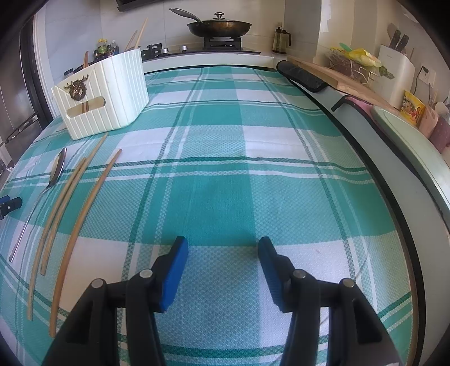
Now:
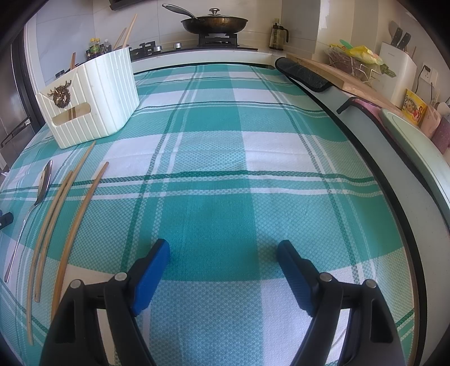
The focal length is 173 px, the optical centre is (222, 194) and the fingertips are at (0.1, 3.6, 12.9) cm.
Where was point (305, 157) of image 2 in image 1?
[299, 147]
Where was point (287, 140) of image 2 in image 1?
[284, 133]
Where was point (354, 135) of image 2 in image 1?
[348, 131]
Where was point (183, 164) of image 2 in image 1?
[190, 151]
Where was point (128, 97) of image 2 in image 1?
[139, 94]
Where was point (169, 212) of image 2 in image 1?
[177, 189]
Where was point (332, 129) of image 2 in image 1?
[327, 125]
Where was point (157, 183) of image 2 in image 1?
[166, 166]
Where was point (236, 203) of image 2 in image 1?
[235, 182]
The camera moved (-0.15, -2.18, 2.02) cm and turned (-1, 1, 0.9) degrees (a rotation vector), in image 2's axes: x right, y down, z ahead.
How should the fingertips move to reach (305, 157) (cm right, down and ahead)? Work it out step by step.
Same point in image 1: (299, 147)
Lens distortion: too large to triangulate
Depth ≈ 17.7 cm
Right of the camera ≈ 9.5 cm
Down from the camera ≈ -4.2 cm
From the fingertips = (right, down, depth) − fingertips = (9.5, -4.2, 17.7) − (0.1, 3.6, 12.9) = (9.4, -7.8, 4.8) cm
Between the fingers? no
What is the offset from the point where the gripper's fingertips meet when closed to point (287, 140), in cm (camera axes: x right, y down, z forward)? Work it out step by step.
Same point in image 1: (284, 133)
Lens distortion: too large to triangulate
Depth ≈ 19.5 cm
Right of the camera ≈ 8.1 cm
Down from the camera ≈ -6.6 cm
From the fingertips = (right, down, depth) − fingertips = (8.1, -6.6, 19.5) − (0.1, 3.6, 12.9) = (8.0, -10.2, 6.6) cm
Between the fingers? no
